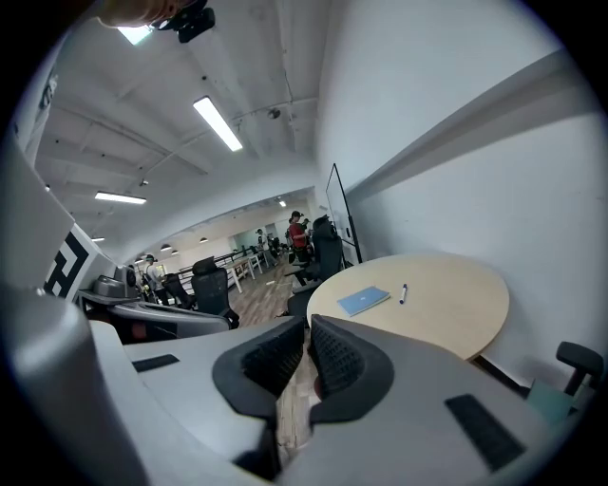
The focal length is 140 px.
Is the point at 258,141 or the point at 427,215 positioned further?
the point at 258,141

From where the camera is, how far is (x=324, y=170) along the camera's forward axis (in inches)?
117.12

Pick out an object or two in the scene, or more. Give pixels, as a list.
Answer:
- table (447, 318)

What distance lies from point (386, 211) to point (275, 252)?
15.191ft

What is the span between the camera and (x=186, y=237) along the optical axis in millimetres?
4655

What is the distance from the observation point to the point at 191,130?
5.489 ft

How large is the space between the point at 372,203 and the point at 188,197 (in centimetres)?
451.8

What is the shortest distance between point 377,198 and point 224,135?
2473 millimetres

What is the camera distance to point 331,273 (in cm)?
137.6

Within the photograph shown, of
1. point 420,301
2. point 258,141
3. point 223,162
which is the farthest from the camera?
point 223,162

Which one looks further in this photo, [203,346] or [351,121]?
[351,121]

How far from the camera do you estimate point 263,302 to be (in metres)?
2.698

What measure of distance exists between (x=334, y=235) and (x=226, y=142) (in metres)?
2.416

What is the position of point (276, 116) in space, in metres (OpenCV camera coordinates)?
(-0.449, -1.933, 1.734)

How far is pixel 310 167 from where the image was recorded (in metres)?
3.479

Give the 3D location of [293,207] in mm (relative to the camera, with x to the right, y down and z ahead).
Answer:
(-525, -1412, 5472)

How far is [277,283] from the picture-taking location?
3.603 m

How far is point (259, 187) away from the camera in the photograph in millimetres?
3440
